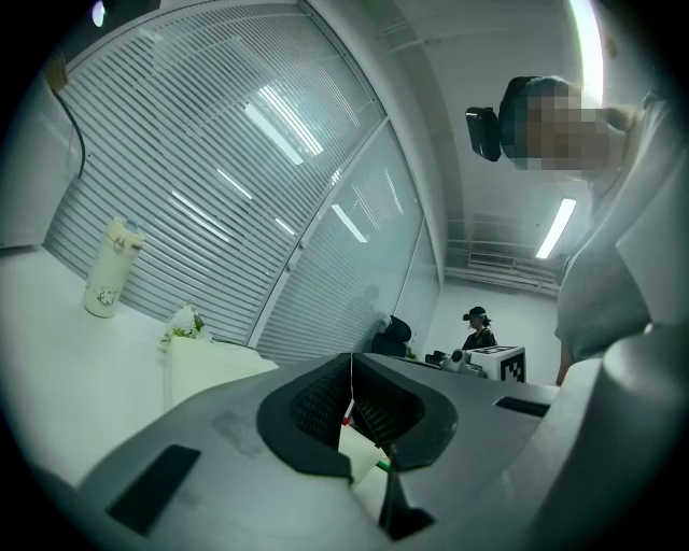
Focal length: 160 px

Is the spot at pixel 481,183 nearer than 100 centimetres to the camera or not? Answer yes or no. no
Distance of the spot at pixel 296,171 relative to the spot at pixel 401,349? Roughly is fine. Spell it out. one hundred forty-six centimetres
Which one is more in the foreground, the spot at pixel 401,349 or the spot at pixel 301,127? the spot at pixel 301,127
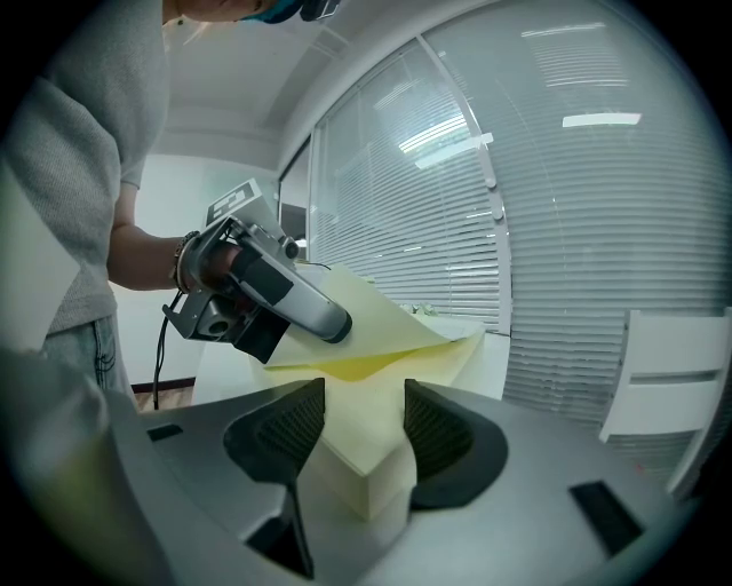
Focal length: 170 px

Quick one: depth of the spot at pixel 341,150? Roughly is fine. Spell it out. ninety-four centimetres
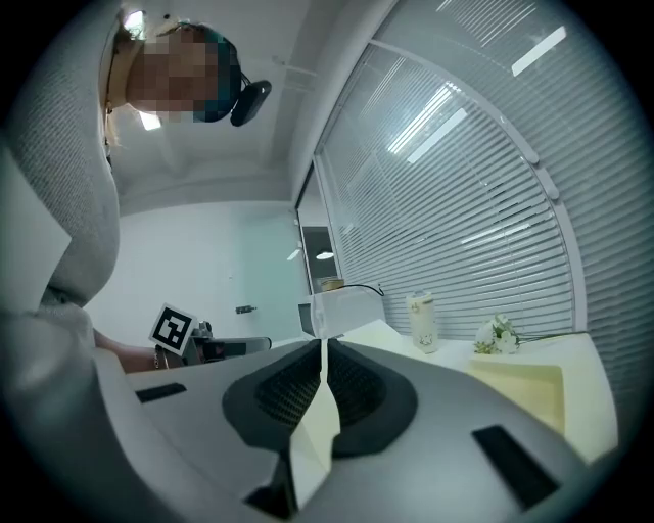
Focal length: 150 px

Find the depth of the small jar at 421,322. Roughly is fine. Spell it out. forty centimetres
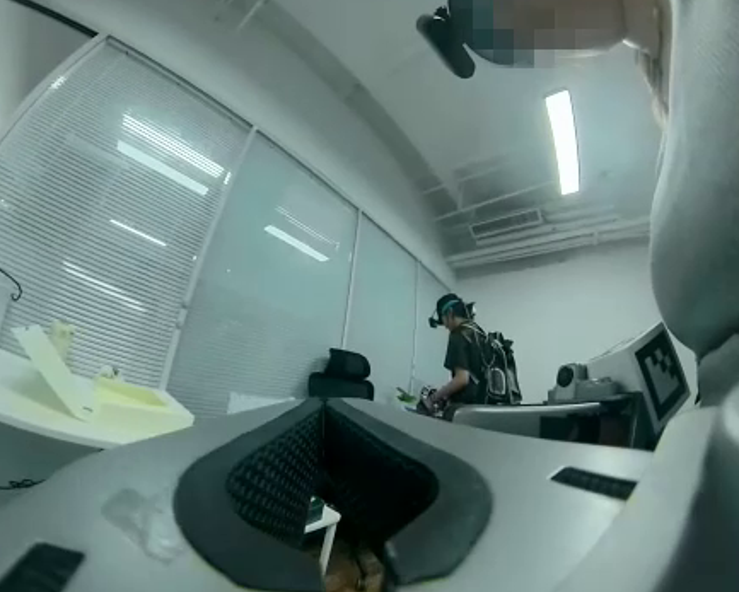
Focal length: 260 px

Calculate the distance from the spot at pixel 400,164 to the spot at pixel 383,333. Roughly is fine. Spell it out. two hundred twelve centimetres
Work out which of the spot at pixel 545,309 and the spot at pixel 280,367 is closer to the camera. the spot at pixel 280,367
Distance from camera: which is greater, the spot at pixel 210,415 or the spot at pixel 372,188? the spot at pixel 372,188
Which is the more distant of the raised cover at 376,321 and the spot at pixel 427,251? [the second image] the spot at pixel 427,251
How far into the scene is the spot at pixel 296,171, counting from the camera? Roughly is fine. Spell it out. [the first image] fifty-six centimetres
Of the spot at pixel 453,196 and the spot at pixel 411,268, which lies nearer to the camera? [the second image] the spot at pixel 453,196
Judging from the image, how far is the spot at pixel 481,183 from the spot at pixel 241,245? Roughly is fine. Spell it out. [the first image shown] three hundred one centimetres
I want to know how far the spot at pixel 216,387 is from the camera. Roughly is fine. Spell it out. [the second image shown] twenty-three centimetres
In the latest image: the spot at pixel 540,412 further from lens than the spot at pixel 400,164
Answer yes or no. no
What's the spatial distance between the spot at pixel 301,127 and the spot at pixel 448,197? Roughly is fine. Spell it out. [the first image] two hundred eighty-one centimetres
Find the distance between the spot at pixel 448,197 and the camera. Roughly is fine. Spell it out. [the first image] two hundred forty-three centimetres
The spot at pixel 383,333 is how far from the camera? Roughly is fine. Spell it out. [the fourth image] two hundred twenty-nine centimetres
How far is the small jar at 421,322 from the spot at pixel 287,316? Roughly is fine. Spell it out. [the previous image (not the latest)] one hundred fifty-three centimetres
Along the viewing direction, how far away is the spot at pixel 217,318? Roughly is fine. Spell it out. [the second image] eleven centimetres
